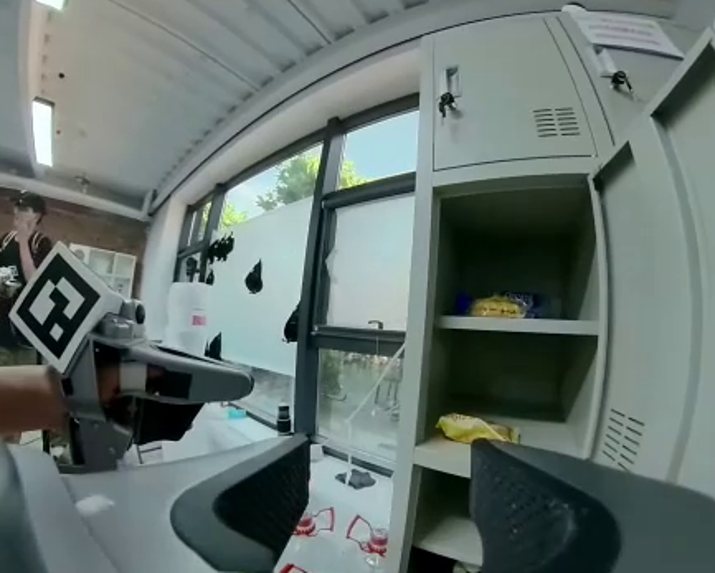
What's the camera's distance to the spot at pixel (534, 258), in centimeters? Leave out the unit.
60
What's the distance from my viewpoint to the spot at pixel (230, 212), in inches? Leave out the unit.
99
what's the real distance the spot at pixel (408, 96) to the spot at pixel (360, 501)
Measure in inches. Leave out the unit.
89
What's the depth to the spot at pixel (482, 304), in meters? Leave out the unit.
0.40
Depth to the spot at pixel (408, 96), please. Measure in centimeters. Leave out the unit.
143
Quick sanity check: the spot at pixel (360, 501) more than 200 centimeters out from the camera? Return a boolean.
false
